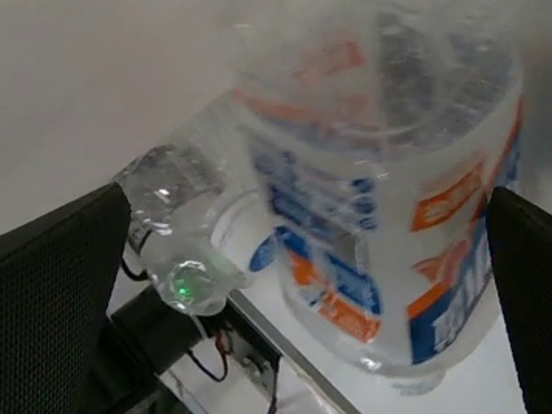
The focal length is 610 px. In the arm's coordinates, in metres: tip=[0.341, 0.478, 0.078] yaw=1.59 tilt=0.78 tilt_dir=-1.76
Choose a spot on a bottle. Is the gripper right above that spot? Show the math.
Bottle: pixel (379, 210)
Where the gripper would land: (307, 192)
Error right in the image ≈ 0.023 m
Error up in the image ≈ 0.015 m (measured in the arm's xy plane; from this camera angle, the point appears below the landing spot)
Image right, in the arm's axes = (cos(yaw), sin(yaw)) = (cos(1.59), sin(1.59)) = (-0.019, 1.000)
Image up, in the arm's axes = (-sin(yaw), cos(yaw)) = (-1.000, -0.019)
Move = error right * image right + error up * image up = 0.023 * (-0.019, 1.000) + 0.015 * (-1.000, -0.019) = (-0.015, 0.023) m
Target = tip + move = (0.341, 0.478) + (-0.015, 0.023) = (0.326, 0.501) m
Distance to move = sqrt((-0.015)^2 + 0.023^2) = 0.027 m
Lined up (within 0.02 m)? 0.027 >= 0.02, so no
